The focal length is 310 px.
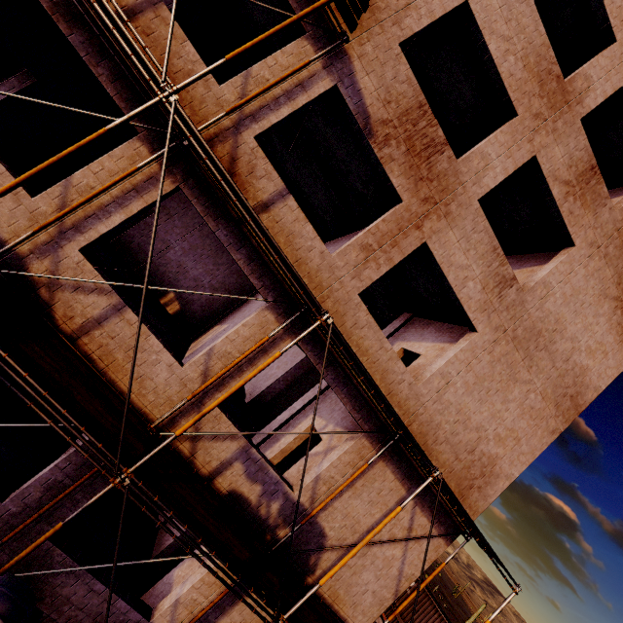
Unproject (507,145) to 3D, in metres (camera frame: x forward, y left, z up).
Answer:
(7.99, -5.03, 4.26)

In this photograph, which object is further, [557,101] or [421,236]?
[557,101]

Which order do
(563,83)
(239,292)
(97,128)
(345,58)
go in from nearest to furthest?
(345,58) < (563,83) < (97,128) < (239,292)

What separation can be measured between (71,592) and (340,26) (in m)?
12.7

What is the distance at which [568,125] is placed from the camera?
8438 millimetres

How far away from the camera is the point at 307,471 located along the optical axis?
332 inches

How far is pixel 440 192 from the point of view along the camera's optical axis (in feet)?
25.0

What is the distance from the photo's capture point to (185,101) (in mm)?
5984

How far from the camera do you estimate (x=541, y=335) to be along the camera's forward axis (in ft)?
29.2

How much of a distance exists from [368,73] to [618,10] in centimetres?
789

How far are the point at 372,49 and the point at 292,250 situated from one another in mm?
4758

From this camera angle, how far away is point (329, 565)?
7.82m

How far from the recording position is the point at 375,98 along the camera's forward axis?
6.96 meters

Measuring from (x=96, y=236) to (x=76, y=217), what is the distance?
444 millimetres

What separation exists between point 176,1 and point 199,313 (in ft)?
36.6

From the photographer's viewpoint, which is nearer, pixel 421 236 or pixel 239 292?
pixel 421 236

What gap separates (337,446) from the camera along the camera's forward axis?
336 inches

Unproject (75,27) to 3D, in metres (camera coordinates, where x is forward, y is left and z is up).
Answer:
(5.43, 4.11, 4.95)

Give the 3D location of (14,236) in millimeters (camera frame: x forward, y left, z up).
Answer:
(5488, 5240, 1329)

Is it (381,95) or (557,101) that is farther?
(557,101)

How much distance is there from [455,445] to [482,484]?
1643 millimetres

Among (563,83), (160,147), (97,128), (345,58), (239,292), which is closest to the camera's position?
(160,147)

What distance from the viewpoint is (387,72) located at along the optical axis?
6977 mm
